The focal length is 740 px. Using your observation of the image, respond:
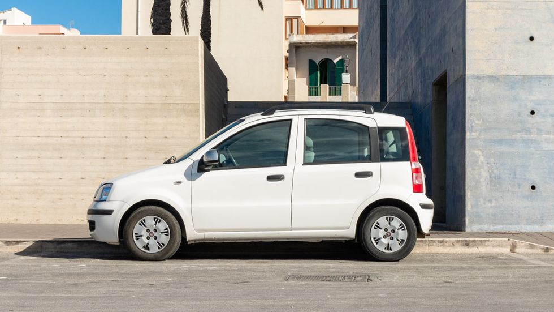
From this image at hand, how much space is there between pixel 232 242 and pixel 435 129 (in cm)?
697

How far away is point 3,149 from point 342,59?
36.1m

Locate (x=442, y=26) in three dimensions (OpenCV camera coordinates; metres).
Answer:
(3.19, -2.48, 14.23)

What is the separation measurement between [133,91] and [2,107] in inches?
98.7

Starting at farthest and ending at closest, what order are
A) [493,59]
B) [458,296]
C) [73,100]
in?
[73,100] → [493,59] → [458,296]

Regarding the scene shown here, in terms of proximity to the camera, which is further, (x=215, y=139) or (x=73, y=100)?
(x=73, y=100)

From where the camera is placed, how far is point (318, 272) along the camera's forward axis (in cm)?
791

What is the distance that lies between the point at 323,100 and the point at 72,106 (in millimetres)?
33050

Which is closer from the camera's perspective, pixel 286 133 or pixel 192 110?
pixel 286 133

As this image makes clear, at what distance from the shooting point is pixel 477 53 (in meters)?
12.0

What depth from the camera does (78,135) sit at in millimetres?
14055

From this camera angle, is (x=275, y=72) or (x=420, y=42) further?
(x=275, y=72)

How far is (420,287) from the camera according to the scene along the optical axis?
6855mm

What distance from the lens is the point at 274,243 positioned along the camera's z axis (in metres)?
9.98

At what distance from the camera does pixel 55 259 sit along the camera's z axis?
920cm

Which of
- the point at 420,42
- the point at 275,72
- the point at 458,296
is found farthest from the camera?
the point at 275,72

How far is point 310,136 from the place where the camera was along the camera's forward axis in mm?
8859

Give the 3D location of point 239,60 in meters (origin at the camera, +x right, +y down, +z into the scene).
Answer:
(-2.47, -6.38, 49.50)

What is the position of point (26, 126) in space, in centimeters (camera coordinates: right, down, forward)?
(-476, -56, 1406)

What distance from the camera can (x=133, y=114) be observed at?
14.1 meters

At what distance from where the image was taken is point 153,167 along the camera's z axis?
8.91 metres

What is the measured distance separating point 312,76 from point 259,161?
39.8m

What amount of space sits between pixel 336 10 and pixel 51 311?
52483 millimetres
